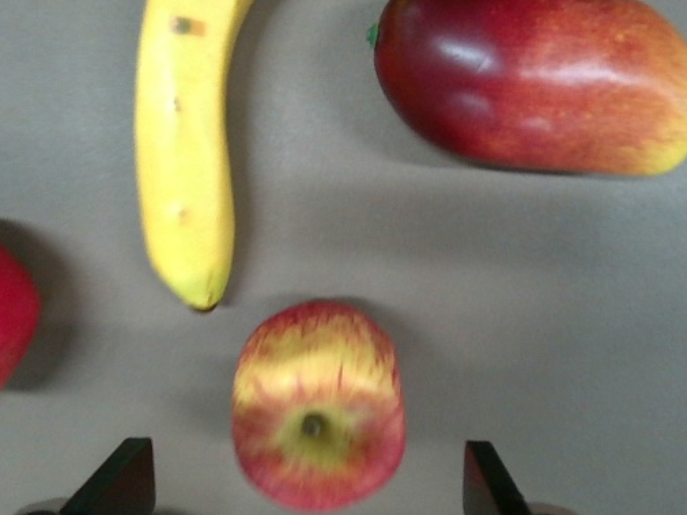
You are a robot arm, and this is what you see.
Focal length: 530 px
### For the point at (611,362) and the banana at (185,116), whose distance to the camera is larger?
point at (611,362)

### What's the distance from my viewpoint to the apple at (316,400), in centimetres? Number only.
17.5

### Which is closer to the camera if you compare the point at (603,427) and the point at (347,449)?
point at (347,449)

### Report the point-to-point distance between the banana at (185,116) and the point at (600,492). Answer in centimetres. Number only.
25.1

### Ranking the point at (494,455) and the point at (510,233) by distance from the camera, which comes out farther?
point at (510,233)

### Tell me the distance from the viewpoint to the point at (116,189). Answer in centimetres. Number only.
22.8

